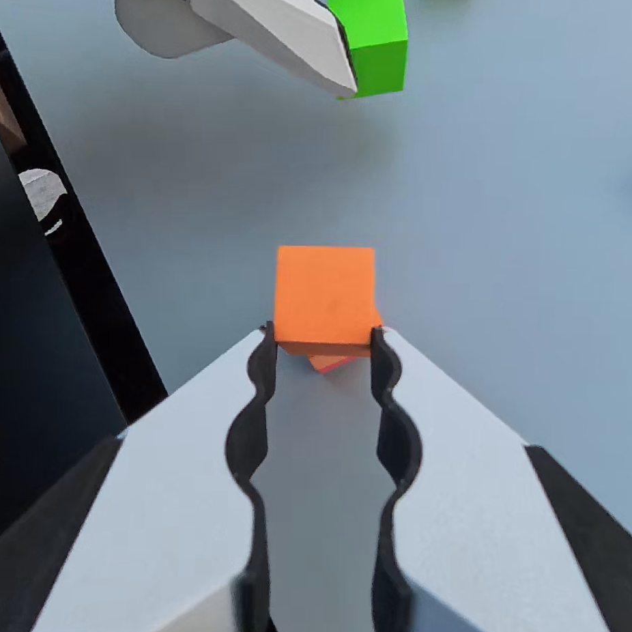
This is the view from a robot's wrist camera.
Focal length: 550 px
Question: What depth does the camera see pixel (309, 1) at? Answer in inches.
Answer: 6.8 in

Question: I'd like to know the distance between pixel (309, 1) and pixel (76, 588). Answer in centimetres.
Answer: 16.6 cm

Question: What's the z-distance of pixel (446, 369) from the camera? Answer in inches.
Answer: 8.5 in

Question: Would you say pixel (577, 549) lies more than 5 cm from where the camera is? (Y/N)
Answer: Y

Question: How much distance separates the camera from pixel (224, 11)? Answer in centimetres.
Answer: 16.3 cm

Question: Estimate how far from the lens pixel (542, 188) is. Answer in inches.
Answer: 9.1 in

